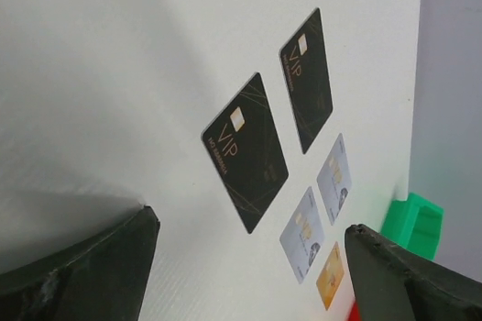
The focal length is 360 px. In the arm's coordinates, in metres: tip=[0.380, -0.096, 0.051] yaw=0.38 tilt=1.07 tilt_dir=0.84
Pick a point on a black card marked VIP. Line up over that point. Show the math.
Black card marked VIP: pixel (242, 141)
Where the gripper would land: (178, 208)
Error right in the image ≈ 0.051 m
Error up in the image ≈ 0.017 m
Image right, in the arm's axes = (cos(yaw), sin(yaw)) = (cos(0.38), sin(0.38)) = (0.929, 0.371)
Image up, in the arm's axes = (-sin(yaw), cos(yaw)) = (-0.371, 0.929)
Move = error right × image right + error up × image up = 0.051 × (0.929, 0.371) + 0.017 × (-0.371, 0.929) = (0.041, 0.035) m
Target = tip + move = (0.380, -0.096) + (0.041, 0.035) = (0.421, -0.061) m
Distance to move = √(0.041² + 0.035²) = 0.054 m
Lined up before moving (within 0.02 m)? 0.054 ≥ 0.02, so no
